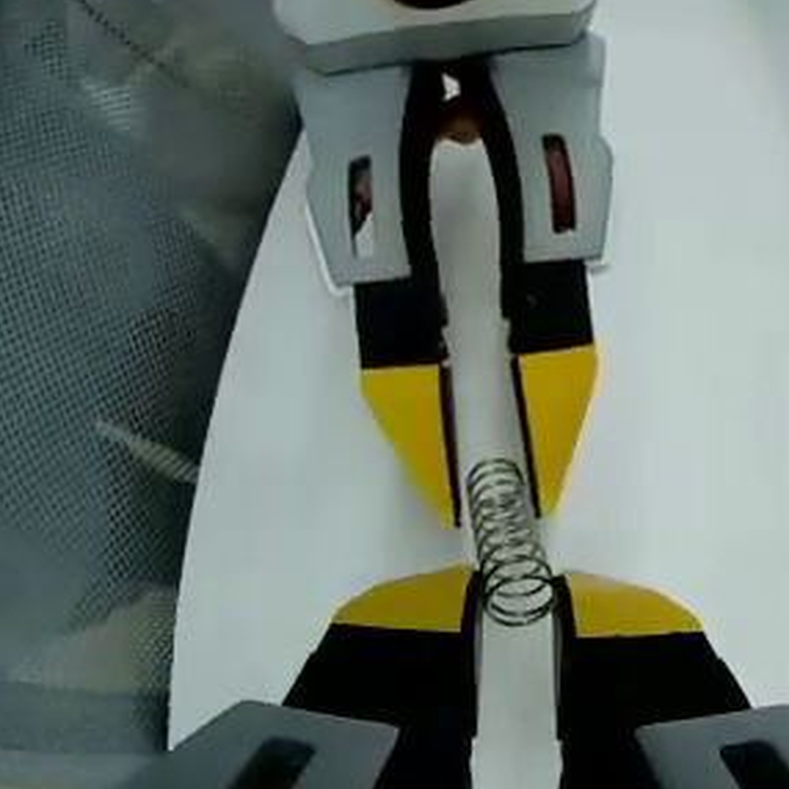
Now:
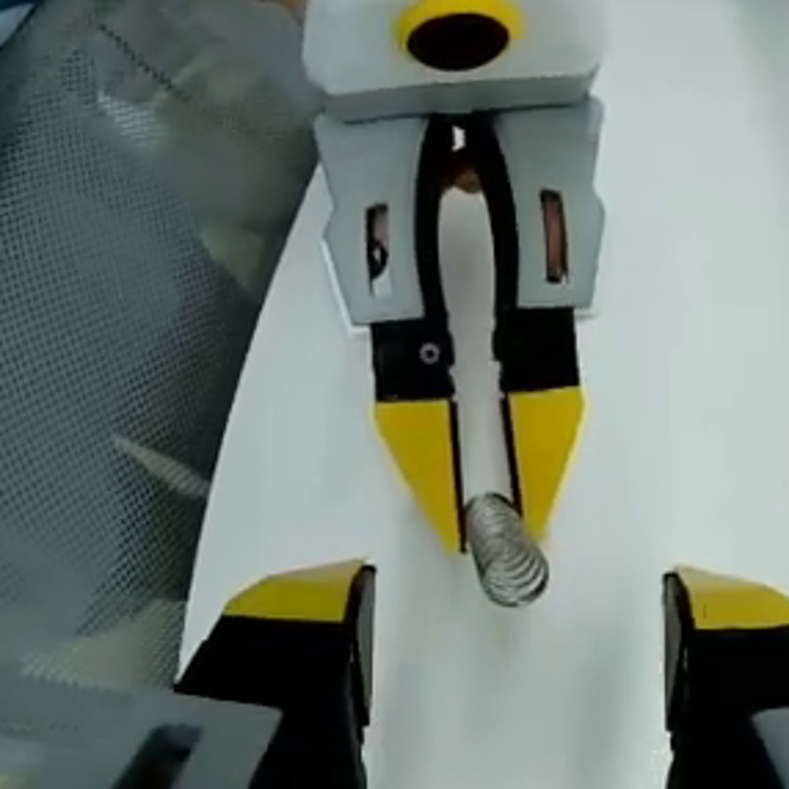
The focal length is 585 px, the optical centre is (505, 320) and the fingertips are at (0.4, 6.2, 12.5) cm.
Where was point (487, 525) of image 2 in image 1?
[489, 494]
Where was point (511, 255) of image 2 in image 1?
[515, 206]
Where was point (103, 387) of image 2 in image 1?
[82, 369]
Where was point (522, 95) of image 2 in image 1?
[513, 35]
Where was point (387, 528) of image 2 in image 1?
[381, 503]
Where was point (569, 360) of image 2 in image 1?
[581, 315]
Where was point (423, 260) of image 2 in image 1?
[410, 215]
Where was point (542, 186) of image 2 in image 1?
[543, 131]
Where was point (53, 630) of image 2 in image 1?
[42, 630]
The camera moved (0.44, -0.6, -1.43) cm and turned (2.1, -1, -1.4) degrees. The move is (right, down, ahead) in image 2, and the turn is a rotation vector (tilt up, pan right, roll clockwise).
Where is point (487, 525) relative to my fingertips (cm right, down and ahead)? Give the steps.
Same point in image 1: (489, 494)
Lens distortion: small
Corrected for the turn = (489, 494) rotated by (-2.1, 1, 1.4) degrees = (495, 517)
Disparity in x = 495 - 487 = 8 px, too small to triangulate
Estimated depth ≈ 14.2 cm
Right of the camera ≈ -0.5 cm
Down from the camera ≈ 5.2 cm
Offset = (right, down, depth) - fingertips = (-0.5, 5.2, 14.2) - (0.4, 6.2, 12.5) = (-0.9, -1.0, 1.7) cm
If I closed now, would that point be between the fingertips? no
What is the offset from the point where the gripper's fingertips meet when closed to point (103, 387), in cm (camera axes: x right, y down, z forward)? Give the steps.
Same point in image 1: (82, 369)
Lens distortion: too large to triangulate
Estimated depth ≈ 22.8 cm
Right of the camera ≈ -19.0 cm
Down from the camera ≈ 3.2 cm
Offset = (right, down, depth) - fingertips = (-19.0, 3.2, 22.8) - (0.4, 6.2, 12.5) = (-19.4, -3.0, 10.3) cm
If I closed now, would that point be between the fingertips? no
